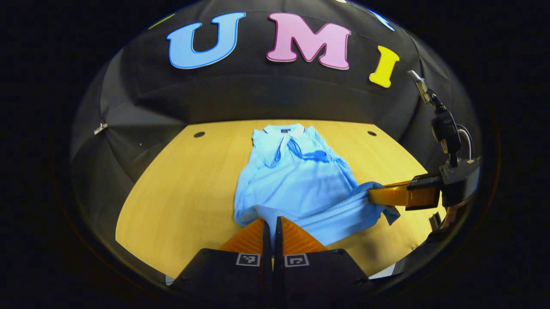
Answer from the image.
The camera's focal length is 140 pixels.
Query: depth of pixel (x=390, y=165)
(Unit: centimeters)
Result: around 36.6 centimeters
Query: Find the depth of the light-blue shirt at (x=296, y=184). (Unit: centimeters)
Result: around 31.7 centimeters
Query: Which has the larger distance to the camera, pixel (x=297, y=204) or pixel (x=385, y=158)?
Result: pixel (x=385, y=158)
Query: Distance from the light-blue shirt at (x=296, y=184) to pixel (x=190, y=152) in centimeters?
Result: around 37.6 centimeters
Query: Tell me the distance from the viewpoint to pixel (x=265, y=98). (Unit: centimeters)
Result: around 54.7 centimeters
Query: Need depth of pixel (x=190, y=152) from the camera. (Unit: centimeters)
Result: around 42.2 centimeters
